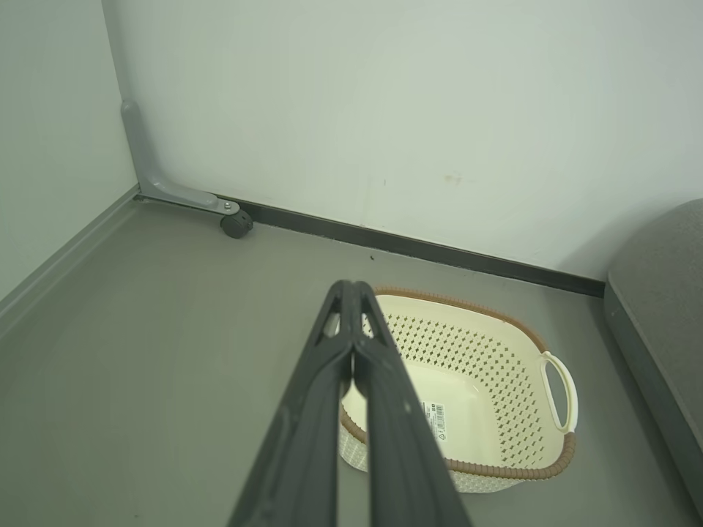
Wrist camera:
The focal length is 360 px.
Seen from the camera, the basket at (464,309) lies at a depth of 54 centimeters.
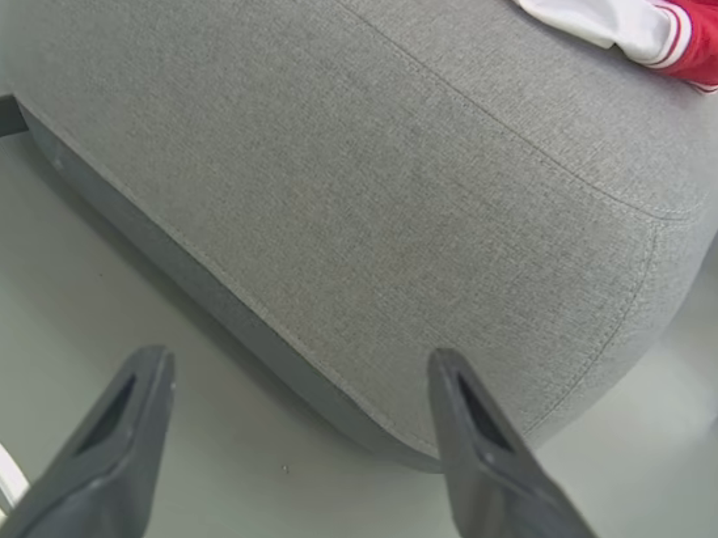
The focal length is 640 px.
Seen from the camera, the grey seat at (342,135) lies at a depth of 39 centimeters.
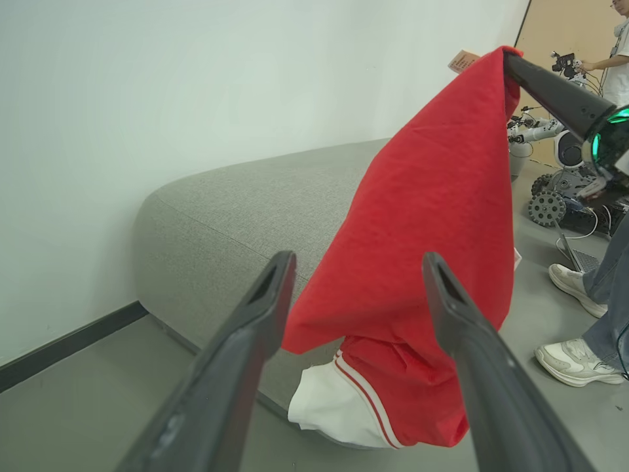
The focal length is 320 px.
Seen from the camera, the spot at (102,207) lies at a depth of 58 centimeters.
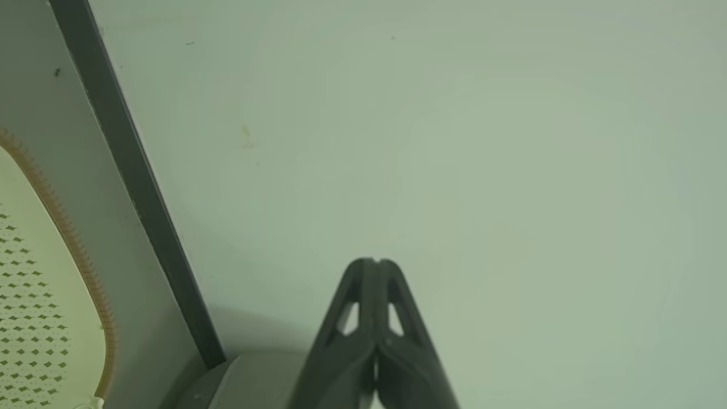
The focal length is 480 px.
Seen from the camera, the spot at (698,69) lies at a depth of 54 centimeters.
